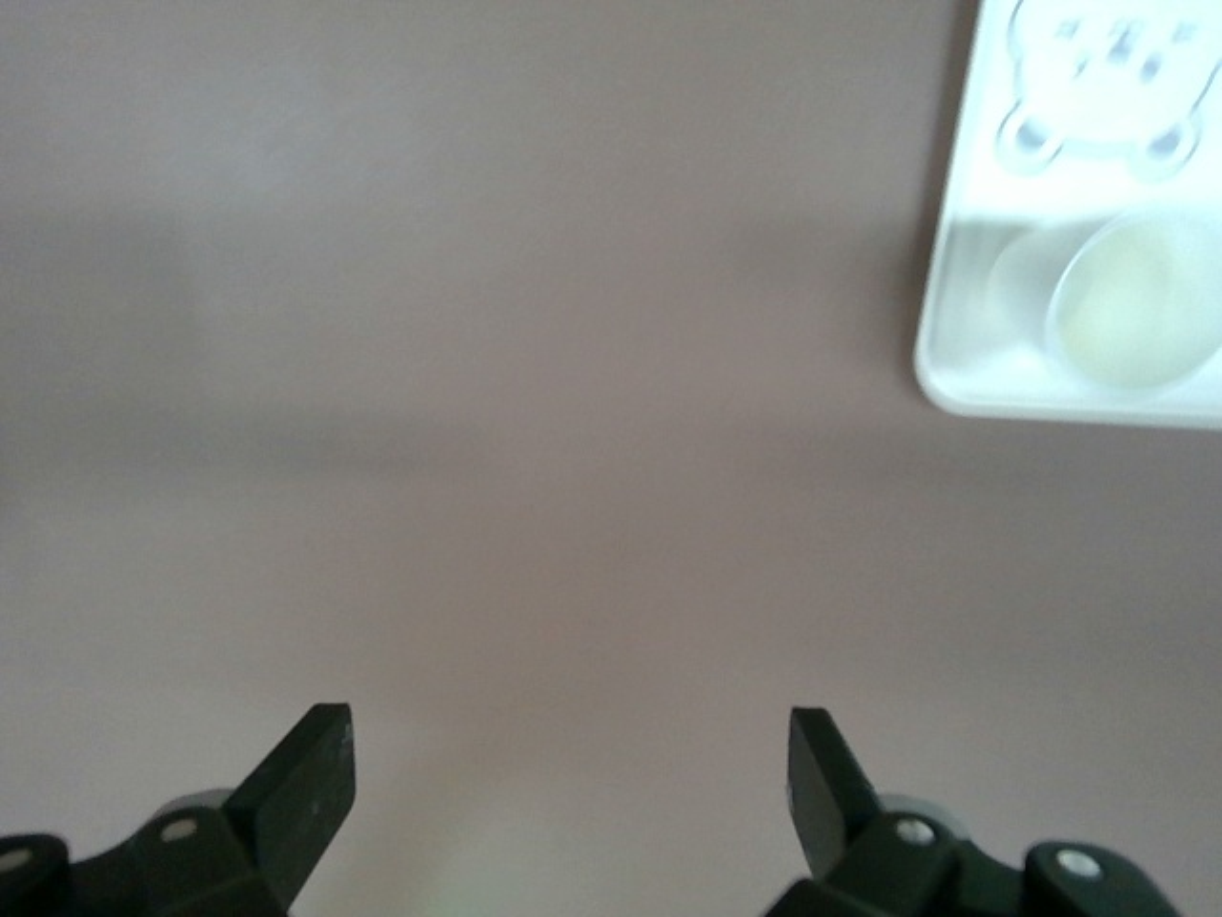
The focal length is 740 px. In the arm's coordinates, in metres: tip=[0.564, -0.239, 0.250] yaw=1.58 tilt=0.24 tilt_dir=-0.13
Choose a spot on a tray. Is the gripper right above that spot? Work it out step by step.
Tray: pixel (934, 363)
Where the gripper would land: (611, 432)
Error right in the picture ≈ 0.167 m
Error up in the picture ≈ 0.037 m
Picture right, in the arm's axes = (cos(yaw), sin(yaw)) = (cos(1.58), sin(1.58)) = (-0.009, 1.000)
Picture up, in the arm's axes = (-sin(yaw), cos(yaw)) = (-1.000, -0.009)
Move = error right * picture right + error up * picture up = 0.167 * (-0.009, 1.000) + 0.037 * (-1.000, -0.009) = (-0.039, 0.167) m
Target = tip + move = (0.564, -0.239) + (-0.039, 0.167) = (0.525, -0.072) m
Distance to move = sqrt((-0.039)^2 + 0.167^2) = 0.171 m
Lined up (within 0.02 m)? 0.171 >= 0.02, so no
